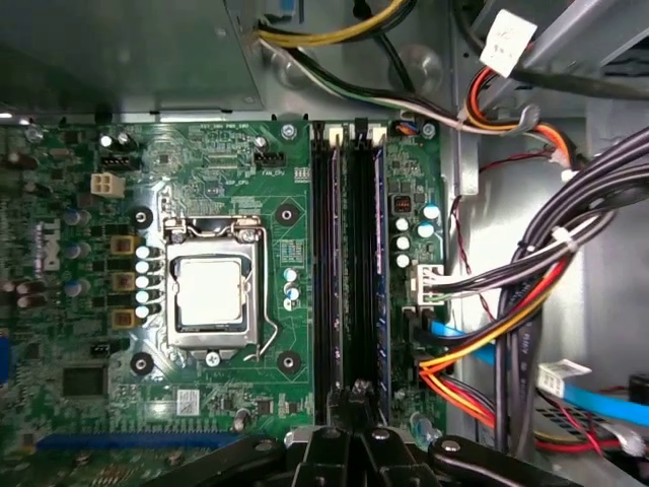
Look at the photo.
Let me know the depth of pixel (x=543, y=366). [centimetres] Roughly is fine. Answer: 17
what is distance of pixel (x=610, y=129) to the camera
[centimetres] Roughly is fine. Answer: 16
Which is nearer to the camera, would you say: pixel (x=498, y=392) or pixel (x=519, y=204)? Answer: pixel (x=498, y=392)
